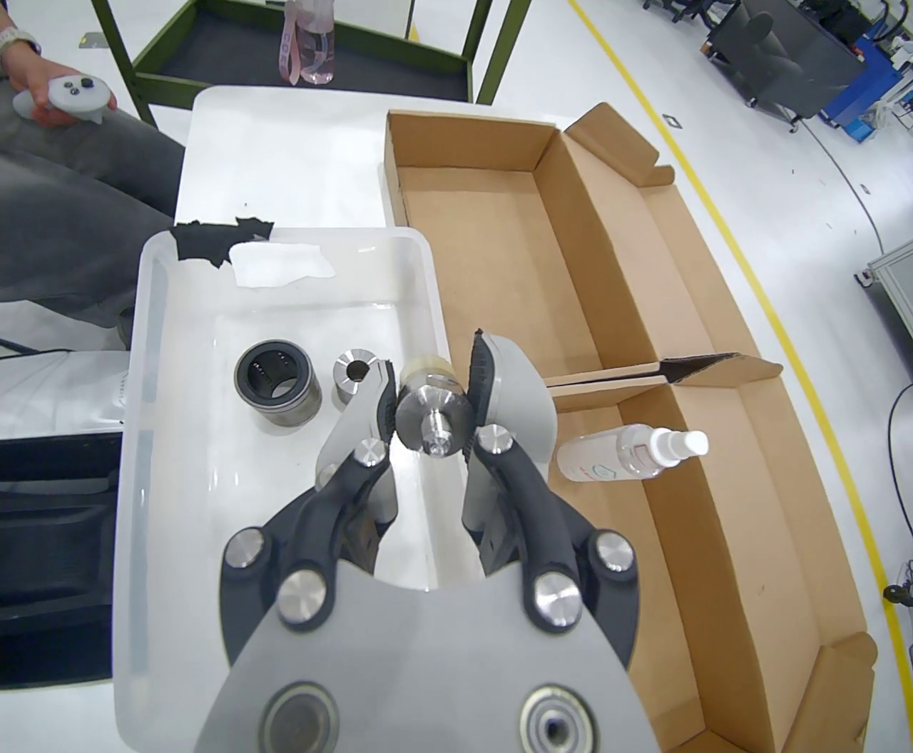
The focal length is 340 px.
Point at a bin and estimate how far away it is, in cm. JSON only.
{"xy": [133, 500], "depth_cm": 17.2}
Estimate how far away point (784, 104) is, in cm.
241.6
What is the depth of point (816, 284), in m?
1.740
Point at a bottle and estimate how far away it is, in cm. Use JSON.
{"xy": [627, 452], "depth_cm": 24.0}
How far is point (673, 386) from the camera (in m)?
0.306
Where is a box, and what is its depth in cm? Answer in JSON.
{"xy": [713, 572], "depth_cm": 27.2}
